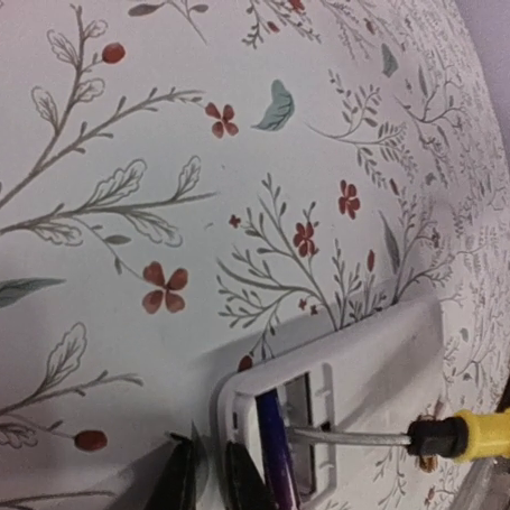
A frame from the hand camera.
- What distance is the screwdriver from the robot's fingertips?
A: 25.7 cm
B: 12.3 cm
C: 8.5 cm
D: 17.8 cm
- C: 8.5 cm
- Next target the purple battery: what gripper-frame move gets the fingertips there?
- right: 1.7 cm / up: 0.5 cm / forward: 0.5 cm
